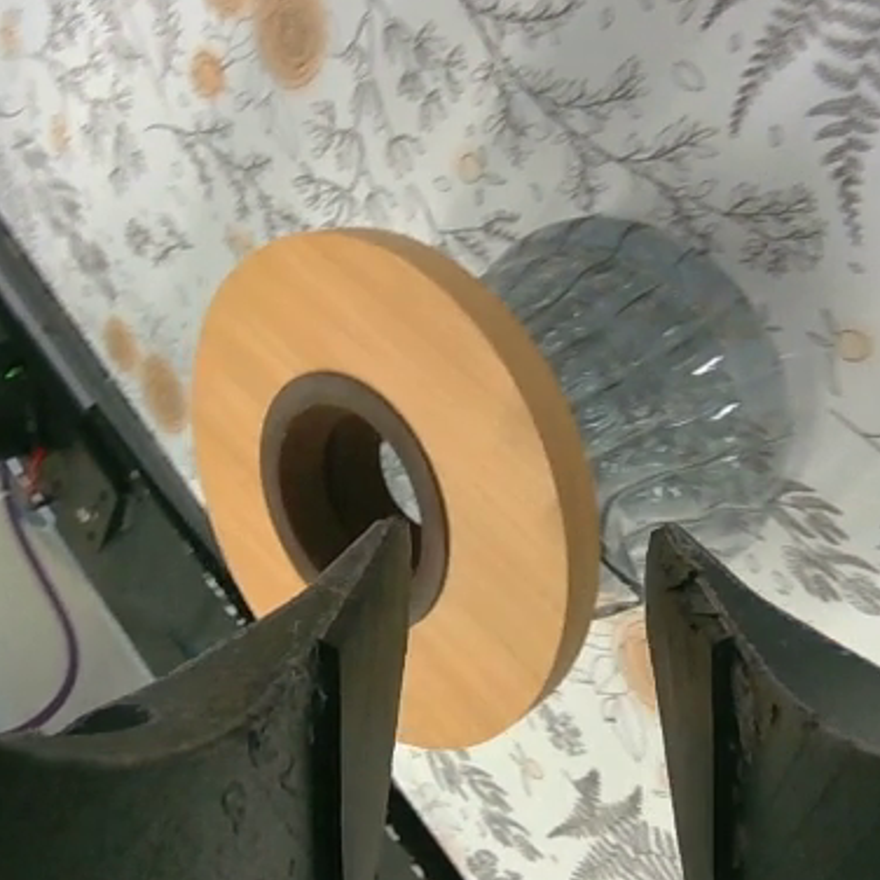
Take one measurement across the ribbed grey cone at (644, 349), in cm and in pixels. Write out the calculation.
Physical size ~ 10.5 cm
Endpoints: (589, 218), (725, 539)
Size in pixels = sqrt((725 - 589)**2 + (539 - 218)**2) = 349 px
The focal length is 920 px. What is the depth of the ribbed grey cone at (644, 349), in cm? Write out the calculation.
Depth = focal length * physical size / size in pixels = 920 * 10.5 / 349 = 27.7 cm
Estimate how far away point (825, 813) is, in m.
0.061
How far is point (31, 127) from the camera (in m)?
0.462
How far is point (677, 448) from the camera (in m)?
0.278
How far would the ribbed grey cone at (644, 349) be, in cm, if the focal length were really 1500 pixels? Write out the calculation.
Depth = focal length * physical size / size in pixels = 1500 * 10.5 / 349 = 45.1 cm
